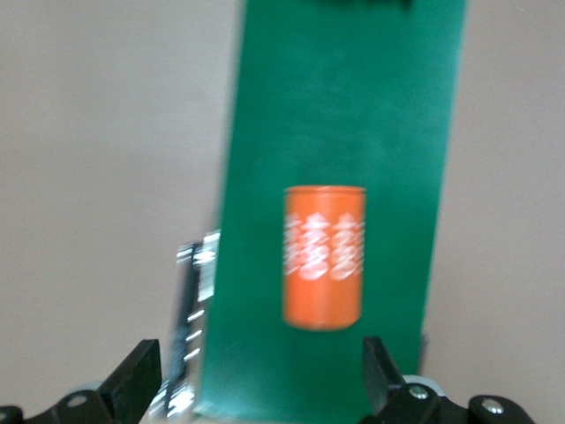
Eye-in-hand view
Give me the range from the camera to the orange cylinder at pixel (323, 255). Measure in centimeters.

approx. 21.6 centimeters

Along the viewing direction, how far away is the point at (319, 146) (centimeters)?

approx. 22.8 centimeters

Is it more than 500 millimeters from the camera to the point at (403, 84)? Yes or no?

no

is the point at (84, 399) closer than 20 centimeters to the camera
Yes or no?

yes

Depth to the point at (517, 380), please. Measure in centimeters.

approx. 31.0 centimeters

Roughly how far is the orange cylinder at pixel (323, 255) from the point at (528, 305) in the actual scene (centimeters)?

approx. 22.3 centimeters

